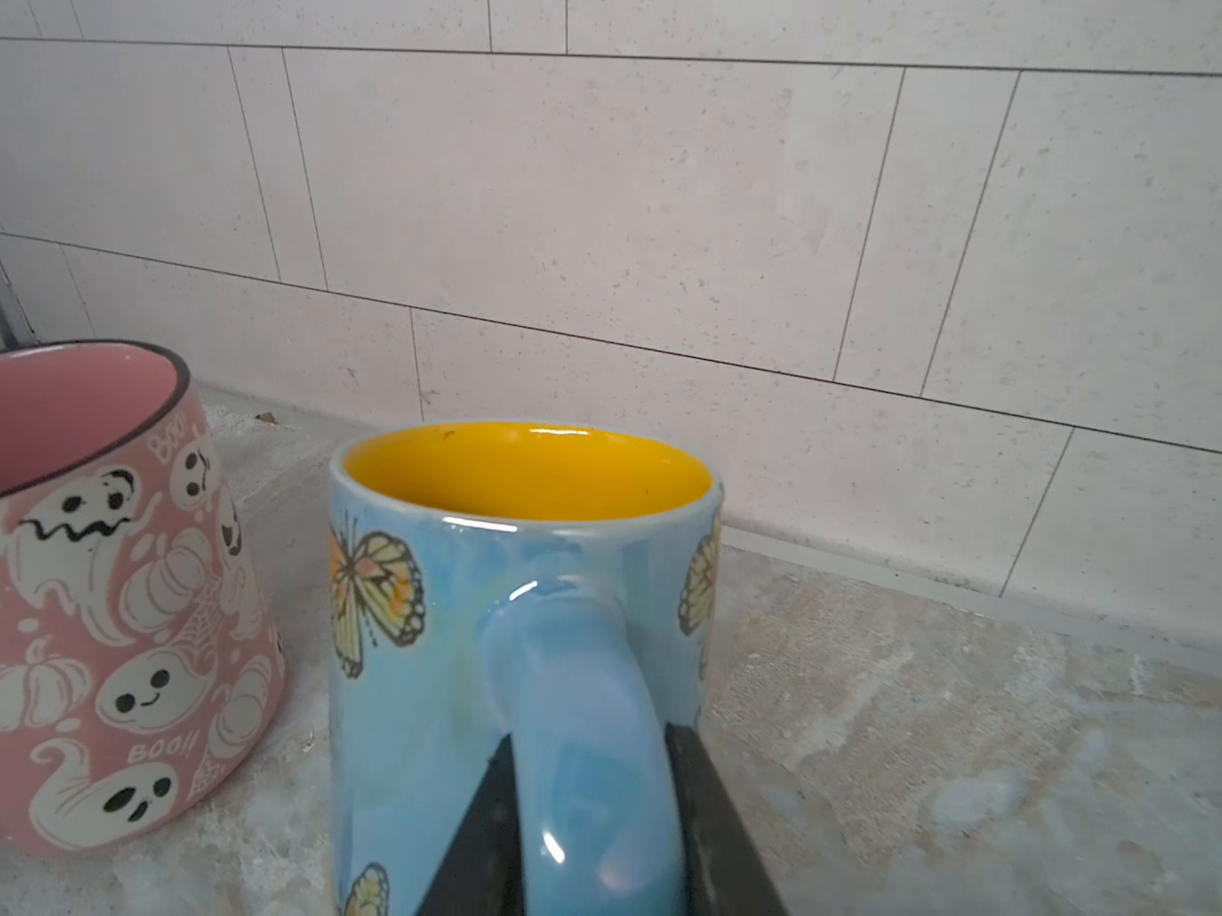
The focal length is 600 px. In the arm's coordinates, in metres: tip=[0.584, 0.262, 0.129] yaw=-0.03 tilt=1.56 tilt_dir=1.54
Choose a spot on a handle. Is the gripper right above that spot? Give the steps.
Handle: pixel (565, 683)
Going straight down, the gripper lands at: (589, 767)
Error right in the picture ≈ -0.003 m
Error up in the picture ≈ -0.006 m (as if seen from straight overhead; perspective puts the point's pixel above the landing spot)
Picture right, in the arm's axes = (cos(yaw), sin(yaw)) = (cos(-0.03), sin(-0.03)) = (1.000, -0.030)
Picture up, in the arm's axes = (-sin(yaw), cos(yaw)) = (0.030, 1.000)
Move = error right * picture right + error up * picture up = -0.003 * (1.000, -0.030) + (-0.006) * (0.030, 1.000) = (-0.003, -0.006) m
Goal = tip + move = (0.584, 0.262) + (-0.003, -0.006) = (0.581, 0.256) m
Length of the move = sqrt((-0.003)^2 + (-0.006)^2) = 0.007 m
Lined up (within 0.02 m)? 0.007 < 0.02, so yes
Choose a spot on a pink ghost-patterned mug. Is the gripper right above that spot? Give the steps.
Pink ghost-patterned mug: pixel (12, 564)
Going straight down, the gripper lands at: (589, 767)
Error right in the picture ≈ -0.124 m
Error up in the picture ≈ 0.042 m
Picture right, in the arm's axes = (cos(yaw), sin(yaw)) = (cos(-0.03), sin(-0.03)) = (1.000, -0.030)
Picture up, in the arm's axes = (-sin(yaw), cos(yaw)) = (0.030, 1.000)
Move = error right * picture right + error up * picture up = -0.124 * (1.000, -0.030) + 0.042 * (0.030, 1.000) = (-0.123, 0.046) m
Goal = tip + move = (0.584, 0.262) + (-0.123, 0.046) = (0.461, 0.308) m
Length of the move = sqrt((-0.123)^2 + 0.046^2) = 0.131 m
Lined up (within 0.02 m)? 0.131 >= 0.02, so no
